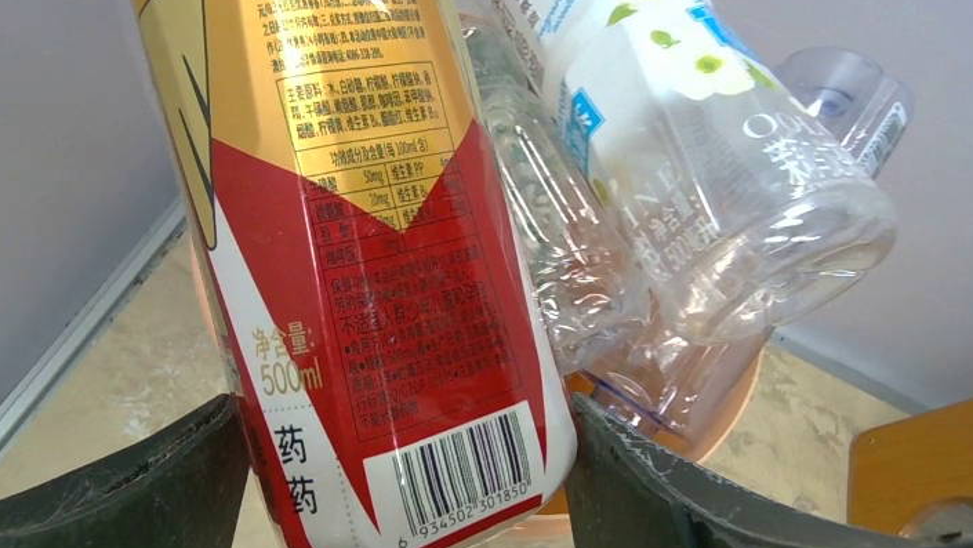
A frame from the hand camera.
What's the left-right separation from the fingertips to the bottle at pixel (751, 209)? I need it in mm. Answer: 89 millimetres right.
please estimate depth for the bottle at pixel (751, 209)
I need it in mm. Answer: Roughly 154 millimetres from the viewpoint.
